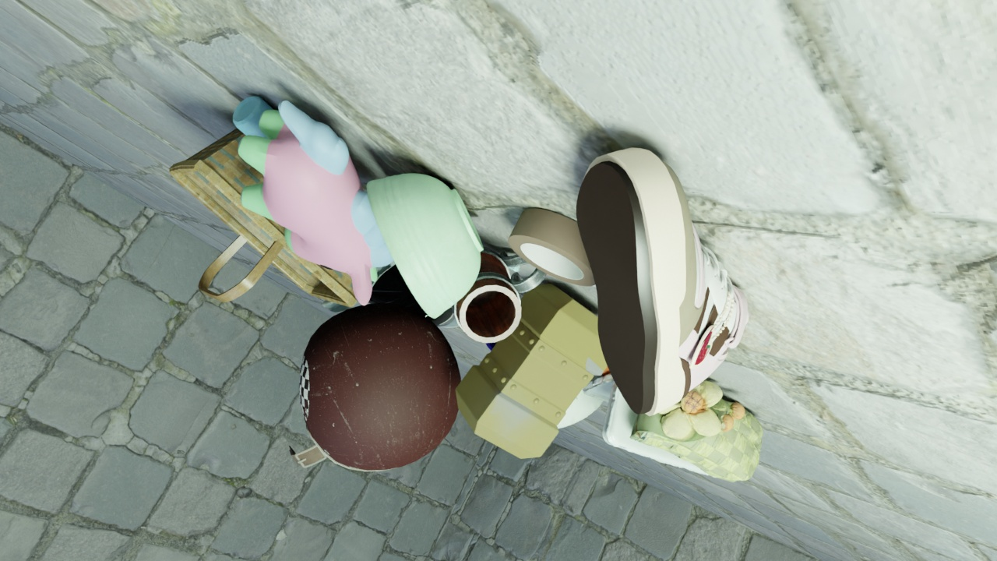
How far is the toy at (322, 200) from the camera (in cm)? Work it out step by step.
Edge pixels: (233, 118), (393, 262)
True size ~ 22.3 cm
Size in the image = sqrt((393 - 233)**2 + (262 - 118)**2) = 215 px
Focal length ~ 710 px
Depth = focal length * true size / size in the image = 710 * 22.3 / 215 = 73.6 cm
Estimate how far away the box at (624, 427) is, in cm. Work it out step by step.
Edge pixels: (604, 376), (702, 475)
True size ~ 19.8 cm
Size in the image = sqrt((702 - 604)**2 + (475 - 376)**2) = 139 px
Depth = focal length * true size / size in the image = 710 * 19.8 / 139 = 101.1 cm
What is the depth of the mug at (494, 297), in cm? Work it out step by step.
Edge pixels: (518, 256), (472, 339)
True size ~ 10.6 cm
Size in the image = sqrt((518 - 472)**2 + (339 - 256)**2) = 95 px
Depth = focal length * true size / size in the image = 710 * 10.6 / 95 = 79.2 cm
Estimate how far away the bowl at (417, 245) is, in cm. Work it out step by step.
Edge pixels: (392, 175), (451, 307)
True size ~ 14.3 cm
Size in the image = sqrt((451 - 392)**2 + (307 - 175)**2) = 145 px
Depth = focal length * true size / size in the image = 710 * 14.3 / 145 = 70.0 cm
